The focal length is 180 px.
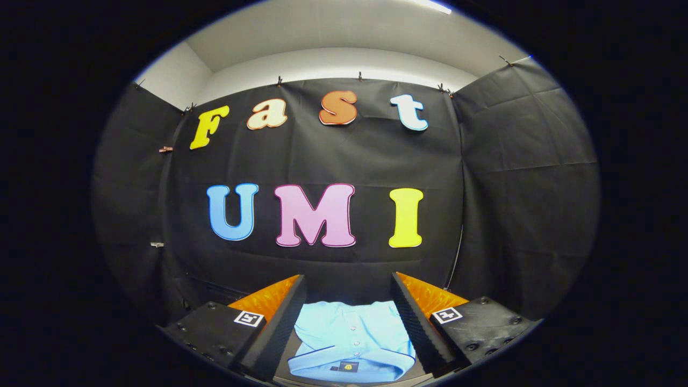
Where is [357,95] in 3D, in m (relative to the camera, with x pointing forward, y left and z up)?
(0.790, -0.047, 0.652)

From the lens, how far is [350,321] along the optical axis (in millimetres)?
282

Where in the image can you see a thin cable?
[456, 258]

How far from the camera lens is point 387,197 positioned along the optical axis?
0.751m

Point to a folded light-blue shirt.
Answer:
[349, 336]

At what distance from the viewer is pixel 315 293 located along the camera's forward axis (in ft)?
2.242

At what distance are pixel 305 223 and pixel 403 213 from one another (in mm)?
432

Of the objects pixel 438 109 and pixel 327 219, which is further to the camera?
pixel 438 109

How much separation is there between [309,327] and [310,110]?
972 millimetres

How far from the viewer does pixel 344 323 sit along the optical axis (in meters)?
0.277

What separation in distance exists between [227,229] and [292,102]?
0.817 metres

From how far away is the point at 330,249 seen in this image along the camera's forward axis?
721 mm

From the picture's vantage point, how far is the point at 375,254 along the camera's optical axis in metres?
0.722

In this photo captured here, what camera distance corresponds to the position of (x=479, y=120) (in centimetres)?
64.0

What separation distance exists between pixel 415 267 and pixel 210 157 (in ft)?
4.094

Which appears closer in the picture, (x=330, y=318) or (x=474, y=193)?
(x=330, y=318)

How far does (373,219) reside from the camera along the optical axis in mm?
739

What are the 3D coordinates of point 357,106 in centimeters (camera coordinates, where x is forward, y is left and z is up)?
(78.5, -4.5, 55.8)
